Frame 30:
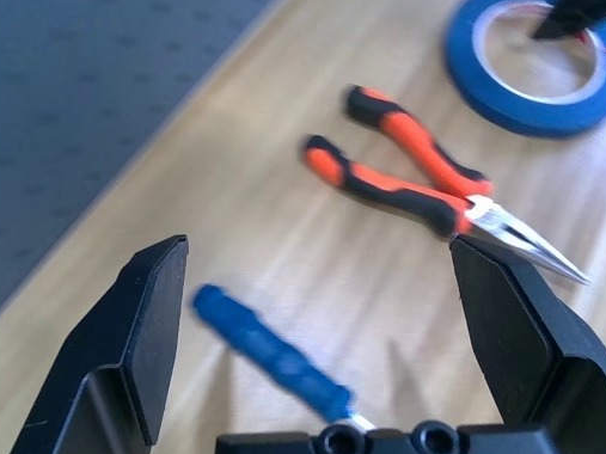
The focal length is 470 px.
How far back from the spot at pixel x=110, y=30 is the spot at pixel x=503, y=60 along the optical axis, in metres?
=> ~0.111 meters
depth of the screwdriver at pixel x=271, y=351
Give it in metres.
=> ~0.200 meters
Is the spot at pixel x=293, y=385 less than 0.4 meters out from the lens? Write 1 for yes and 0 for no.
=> 1
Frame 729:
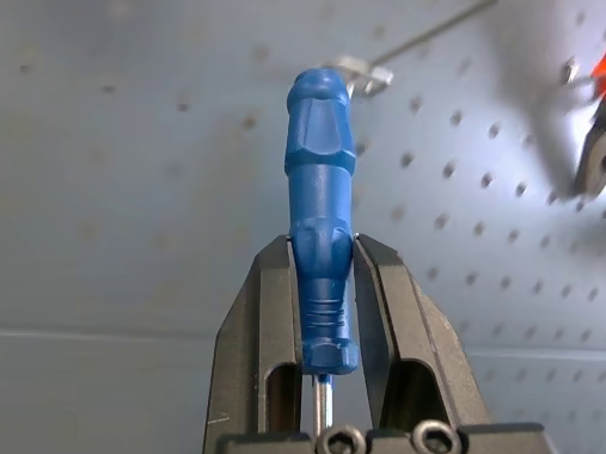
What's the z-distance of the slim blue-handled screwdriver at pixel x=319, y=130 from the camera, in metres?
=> ~0.129 meters
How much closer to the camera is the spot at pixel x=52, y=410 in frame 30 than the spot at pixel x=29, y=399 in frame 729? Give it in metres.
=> 0.079 meters
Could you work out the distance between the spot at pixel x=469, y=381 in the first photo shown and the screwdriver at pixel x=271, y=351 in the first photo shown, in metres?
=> ~0.095 meters
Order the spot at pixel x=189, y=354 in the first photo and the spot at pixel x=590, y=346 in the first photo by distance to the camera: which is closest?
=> the spot at pixel x=590, y=346 in the first photo
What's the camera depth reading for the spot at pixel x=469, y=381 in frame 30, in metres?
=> ~0.219 meters
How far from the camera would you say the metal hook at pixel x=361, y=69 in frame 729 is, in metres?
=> ~0.181 meters
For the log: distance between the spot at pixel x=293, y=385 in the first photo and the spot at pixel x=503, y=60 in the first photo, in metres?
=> ~0.230 meters
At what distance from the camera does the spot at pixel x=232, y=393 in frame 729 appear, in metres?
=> ~0.075 meters
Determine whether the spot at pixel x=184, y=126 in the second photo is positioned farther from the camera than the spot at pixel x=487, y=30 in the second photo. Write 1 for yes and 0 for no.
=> 0
